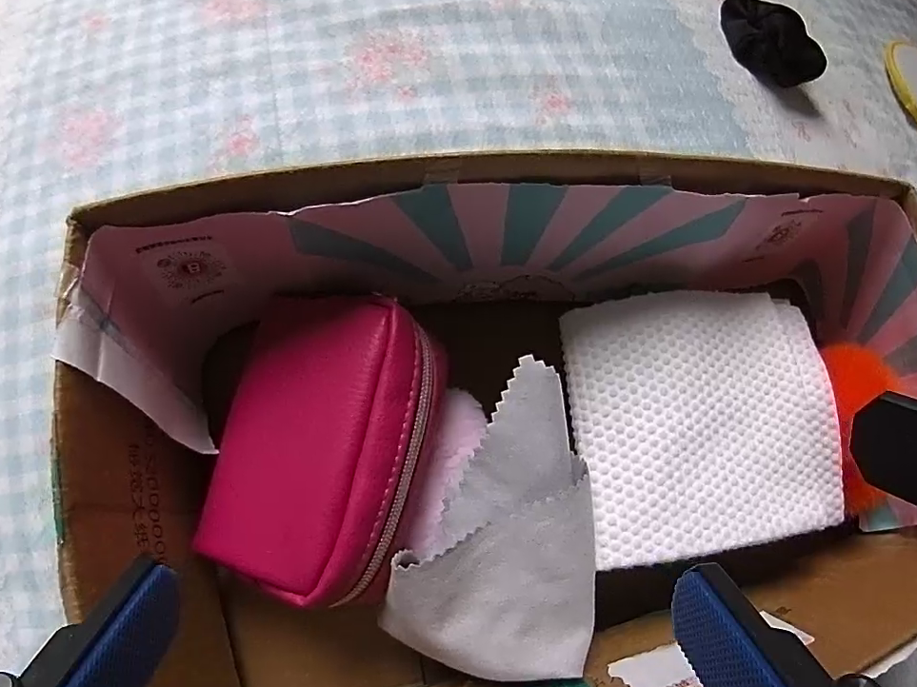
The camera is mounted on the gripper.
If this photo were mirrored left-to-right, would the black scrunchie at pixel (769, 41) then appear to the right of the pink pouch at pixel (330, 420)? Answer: no
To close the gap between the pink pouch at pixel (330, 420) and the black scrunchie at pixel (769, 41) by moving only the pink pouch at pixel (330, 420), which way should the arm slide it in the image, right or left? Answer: right
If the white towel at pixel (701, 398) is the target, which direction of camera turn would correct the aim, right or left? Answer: right
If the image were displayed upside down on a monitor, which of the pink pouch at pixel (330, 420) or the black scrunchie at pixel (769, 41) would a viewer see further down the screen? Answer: the black scrunchie
